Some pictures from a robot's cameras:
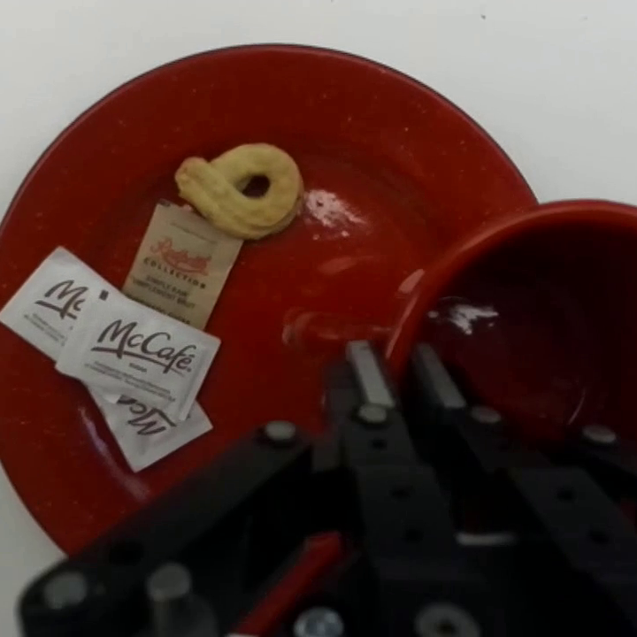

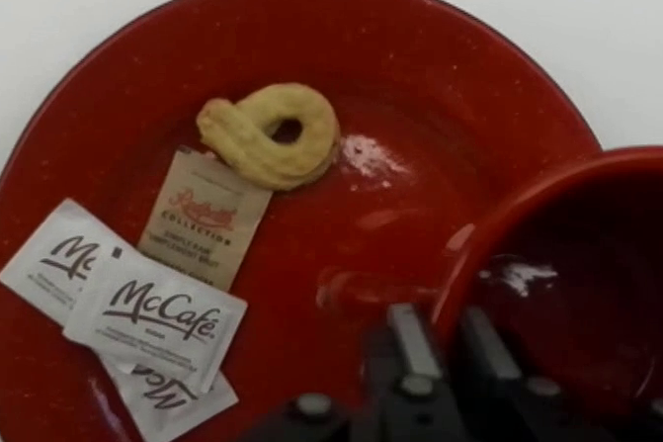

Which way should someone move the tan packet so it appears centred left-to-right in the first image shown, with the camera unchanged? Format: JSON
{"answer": "right"}
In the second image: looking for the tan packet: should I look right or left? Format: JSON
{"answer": "left"}
